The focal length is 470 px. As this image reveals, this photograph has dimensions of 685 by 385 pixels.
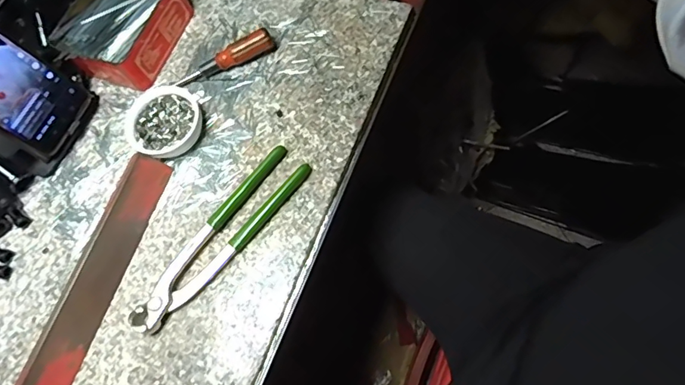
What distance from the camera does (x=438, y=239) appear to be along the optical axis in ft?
1.862

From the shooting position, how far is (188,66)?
0.514 meters

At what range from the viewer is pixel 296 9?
0.522 metres

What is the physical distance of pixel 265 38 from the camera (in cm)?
48.3

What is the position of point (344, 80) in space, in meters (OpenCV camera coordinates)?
(0.002, -0.113, 0.476)

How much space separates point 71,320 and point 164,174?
0.151 m

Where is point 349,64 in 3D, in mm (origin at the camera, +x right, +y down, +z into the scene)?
(7, -131, 483)

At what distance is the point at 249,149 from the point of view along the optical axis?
463 mm

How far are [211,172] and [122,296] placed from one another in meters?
0.138

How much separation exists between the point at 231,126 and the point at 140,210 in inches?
4.69

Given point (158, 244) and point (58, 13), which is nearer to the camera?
point (158, 244)

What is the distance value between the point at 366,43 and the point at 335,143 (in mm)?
119

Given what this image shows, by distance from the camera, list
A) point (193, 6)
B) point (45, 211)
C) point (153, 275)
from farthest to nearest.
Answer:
point (193, 6) > point (45, 211) > point (153, 275)

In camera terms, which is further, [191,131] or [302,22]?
[302,22]

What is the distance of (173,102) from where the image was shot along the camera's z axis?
475mm

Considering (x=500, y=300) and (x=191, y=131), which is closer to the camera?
(x=191, y=131)

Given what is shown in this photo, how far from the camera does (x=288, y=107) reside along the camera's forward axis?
1.560 ft

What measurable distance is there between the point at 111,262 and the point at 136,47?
0.716 ft

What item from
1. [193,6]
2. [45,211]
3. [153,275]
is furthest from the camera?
[193,6]

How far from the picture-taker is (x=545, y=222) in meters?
1.178

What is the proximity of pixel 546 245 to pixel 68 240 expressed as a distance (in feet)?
1.684

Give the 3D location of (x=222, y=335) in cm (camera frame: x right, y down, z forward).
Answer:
(-10.2, 12.2, 40.3)

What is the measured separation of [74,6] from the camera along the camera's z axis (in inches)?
20.25
